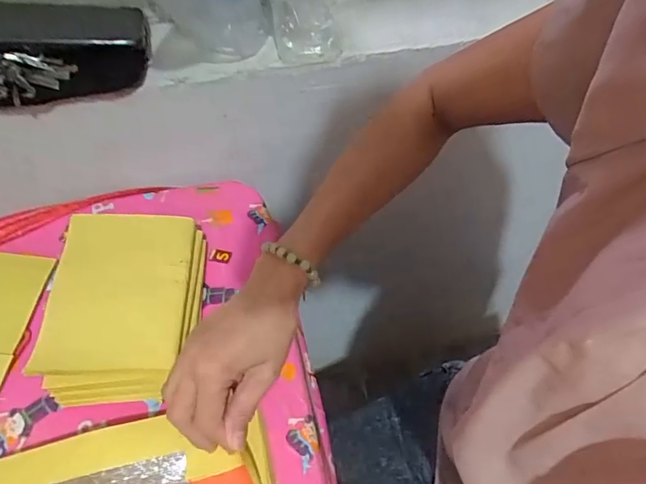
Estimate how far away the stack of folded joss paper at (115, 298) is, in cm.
43.2
